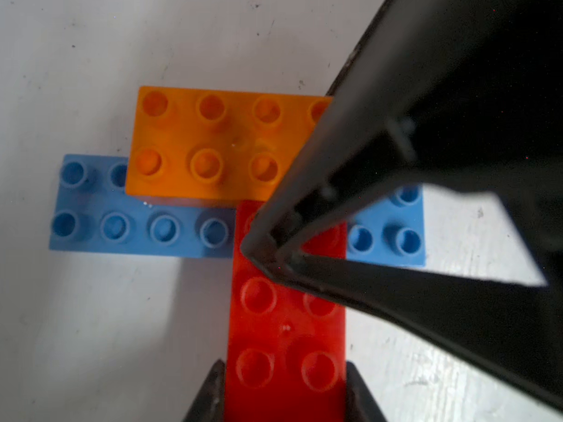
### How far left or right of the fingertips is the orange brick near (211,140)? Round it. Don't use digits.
Left by two centimetres.

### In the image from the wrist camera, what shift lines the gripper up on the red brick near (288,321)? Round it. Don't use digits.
Right by zero centimetres, then up by two centimetres.

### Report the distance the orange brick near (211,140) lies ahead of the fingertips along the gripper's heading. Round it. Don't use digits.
Three centimetres.

